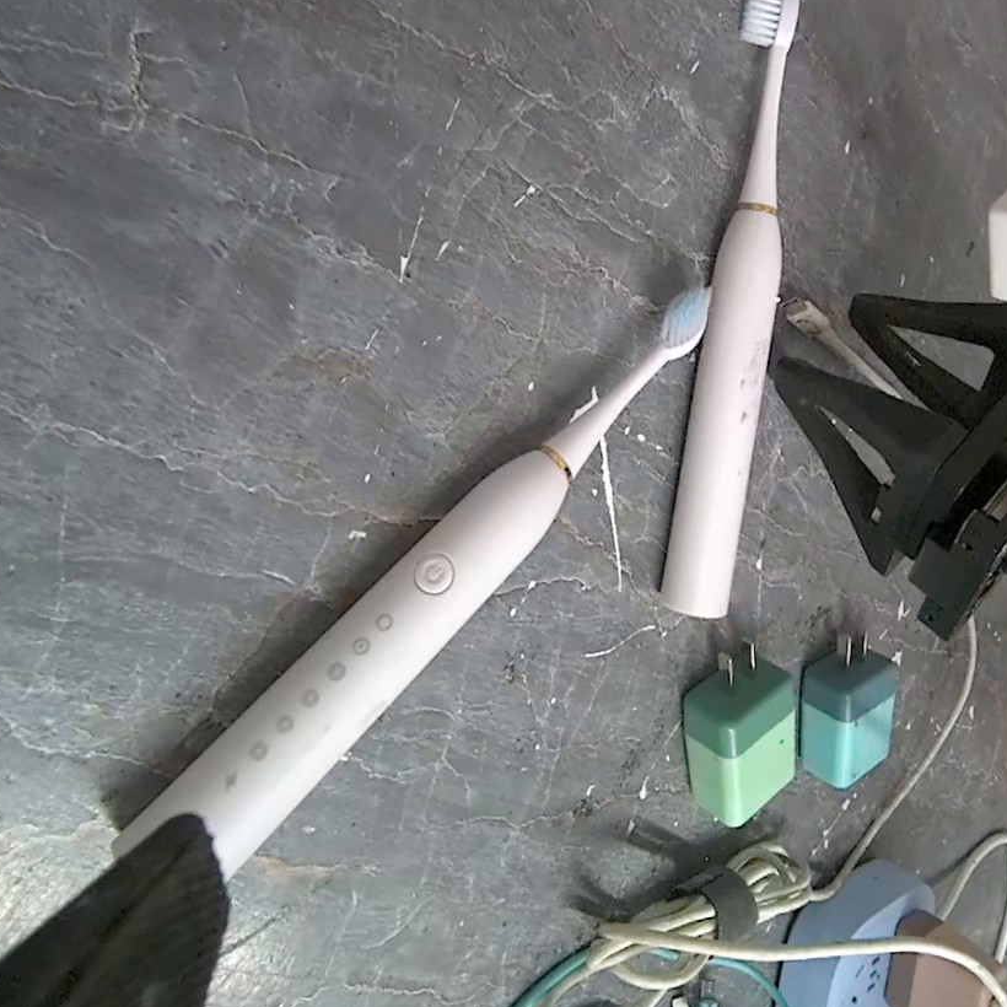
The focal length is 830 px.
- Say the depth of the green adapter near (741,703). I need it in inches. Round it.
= 12
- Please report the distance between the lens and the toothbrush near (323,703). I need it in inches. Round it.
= 8
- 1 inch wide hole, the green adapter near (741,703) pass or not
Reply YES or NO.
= NO
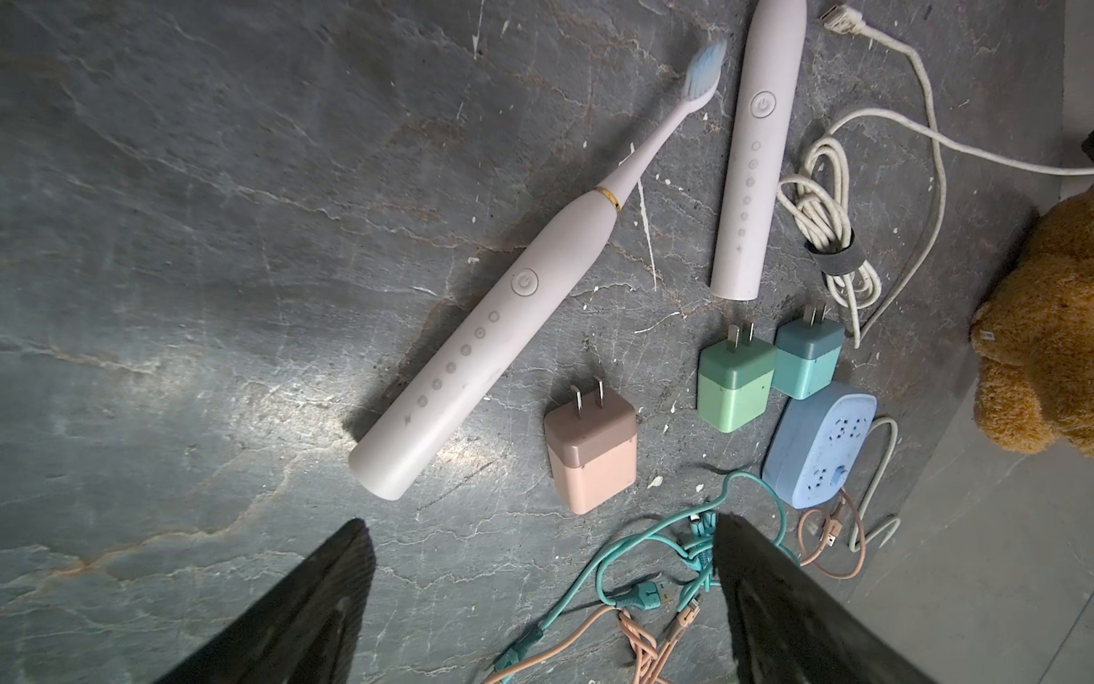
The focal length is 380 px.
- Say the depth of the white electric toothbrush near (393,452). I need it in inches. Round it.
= 5
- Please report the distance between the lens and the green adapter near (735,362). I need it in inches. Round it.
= 9
